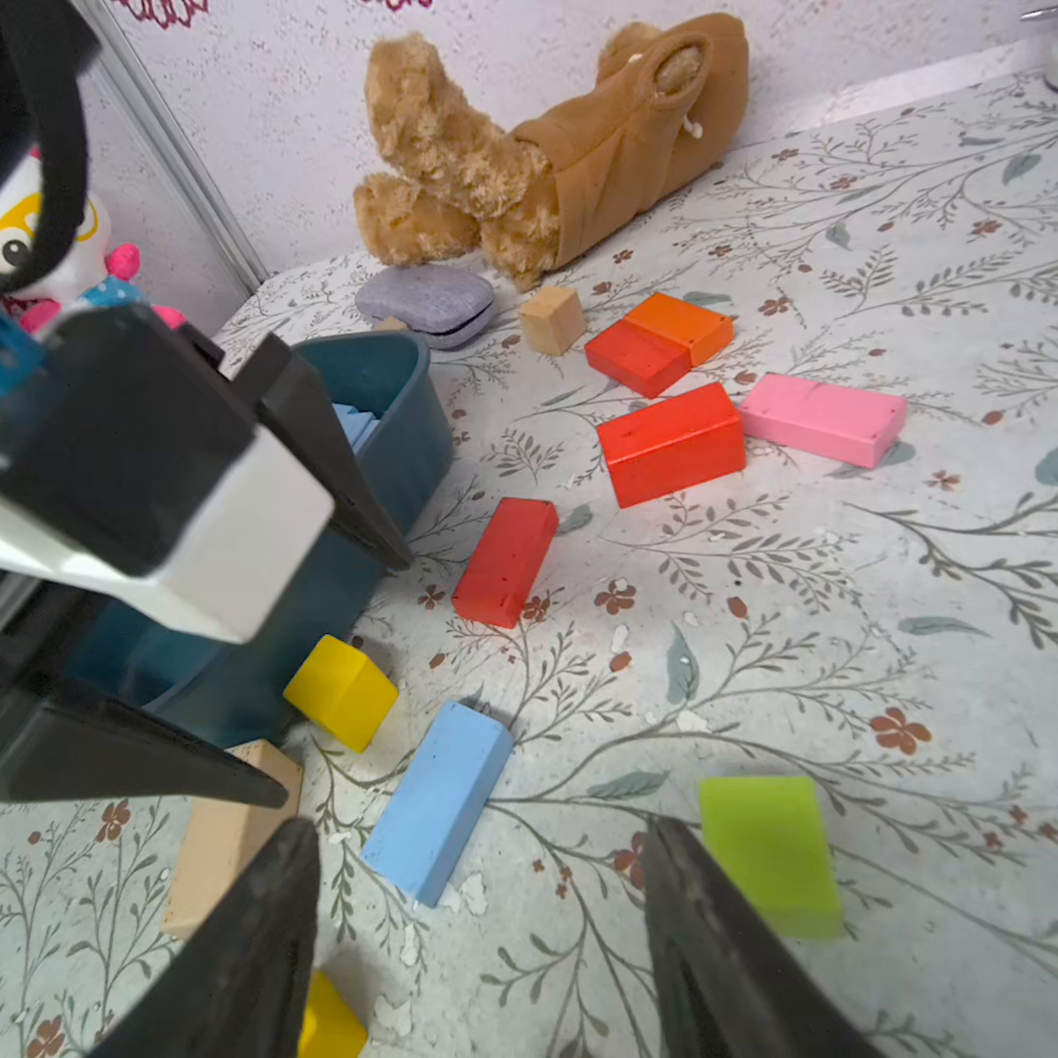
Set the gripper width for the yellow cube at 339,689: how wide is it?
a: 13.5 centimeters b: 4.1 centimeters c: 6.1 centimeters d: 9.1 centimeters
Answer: b
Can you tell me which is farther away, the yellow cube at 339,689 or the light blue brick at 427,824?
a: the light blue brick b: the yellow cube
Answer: b
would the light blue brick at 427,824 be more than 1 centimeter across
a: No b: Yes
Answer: b
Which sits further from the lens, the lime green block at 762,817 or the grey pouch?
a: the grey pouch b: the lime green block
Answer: a
